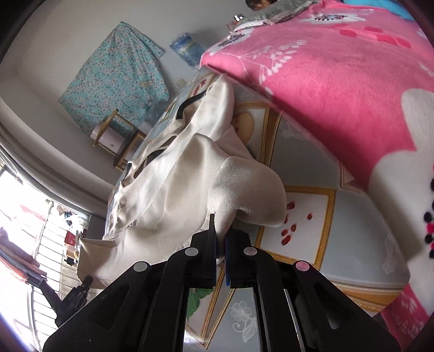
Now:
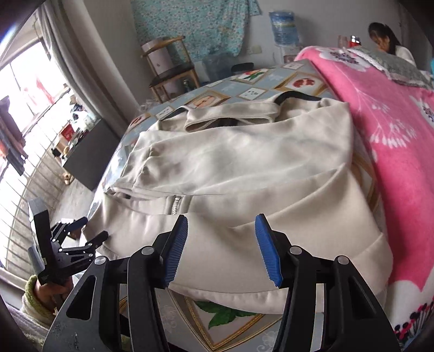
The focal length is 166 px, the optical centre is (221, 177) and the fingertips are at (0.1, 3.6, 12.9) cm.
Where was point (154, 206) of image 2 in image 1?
[121, 237]
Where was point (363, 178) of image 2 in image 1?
[253, 118]
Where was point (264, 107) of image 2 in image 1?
[172, 127]
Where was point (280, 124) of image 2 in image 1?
[183, 132]
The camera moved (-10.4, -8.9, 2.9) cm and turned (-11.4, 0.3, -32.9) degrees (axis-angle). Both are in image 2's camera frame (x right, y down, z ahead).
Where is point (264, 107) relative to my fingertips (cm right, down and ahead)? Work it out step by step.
In image 1: (172, 127)
Lens distortion: too large to triangulate
Depth ≈ 30.0 cm
Right of the camera ≈ 8.5 cm
Down from the camera ≈ -13.8 cm
Offset = (right, down, depth) - fingertips = (8.5, -13.8, 30.0) - (0.1, 3.6, 12.9) = (8.4, -17.4, 17.1) cm
Between the fingers? no
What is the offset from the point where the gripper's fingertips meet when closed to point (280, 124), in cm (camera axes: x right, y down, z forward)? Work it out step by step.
In image 1: (183, 132)
Lens distortion: too large to triangulate
Depth ≈ 27.2 cm
Right of the camera ≈ 10.4 cm
Down from the camera ≈ -9.4 cm
Offset = (right, down, depth) - fingertips = (10.4, -9.4, 27.2) - (0.1, 3.6, 12.9) = (10.3, -13.0, 14.3) cm
Between the fingers? no
